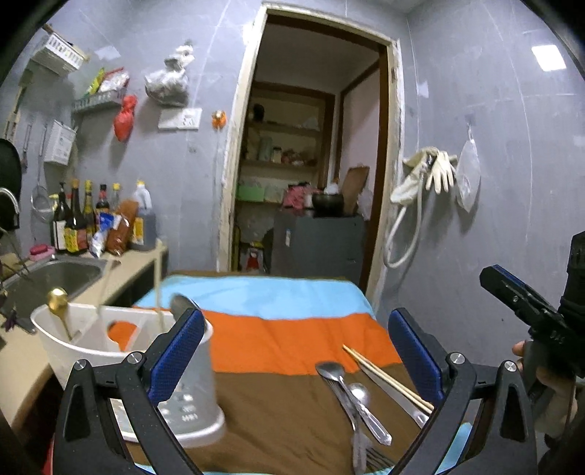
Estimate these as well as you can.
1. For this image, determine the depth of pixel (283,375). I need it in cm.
It's about 26.7 centimetres away.
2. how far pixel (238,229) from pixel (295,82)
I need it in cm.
Close to 157.1 centimetres.
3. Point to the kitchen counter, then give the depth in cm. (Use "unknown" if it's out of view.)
(139,267), 55.0 centimetres
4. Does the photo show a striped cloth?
yes
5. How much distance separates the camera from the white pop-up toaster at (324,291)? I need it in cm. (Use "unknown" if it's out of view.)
unknown
